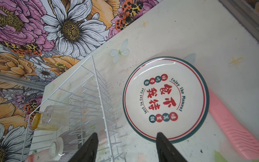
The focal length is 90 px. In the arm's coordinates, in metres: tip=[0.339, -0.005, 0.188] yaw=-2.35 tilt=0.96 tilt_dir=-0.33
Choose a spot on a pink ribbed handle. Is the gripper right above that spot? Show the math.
Pink ribbed handle: at (231, 126)
Spot straight below the gripper: (161, 128)
Offset right in the picture ≈ 0.128 m
Offset up in the picture ≈ 0.007 m
Picture right, in the arm's axes = (cos(yaw), sin(yaw)) = (cos(-2.35), sin(-2.35)) = (-0.703, -0.711)
Picture up, in the arm's axes = (-sin(yaw), cos(yaw)) = (0.711, -0.703)
Move = offset right × picture right + offset up × picture up = 0.128 × (-0.703, -0.711) + 0.007 × (0.711, -0.703) = (-0.085, -0.096) m
Target = tip + move = (0.339, -0.005) + (-0.085, -0.096) = (0.254, -0.101) m
Distance to move = √((-0.085)² + (-0.096)²) = 0.128 m
Lined up (within 0.02 m)? 0.128 ≥ 0.02, so no
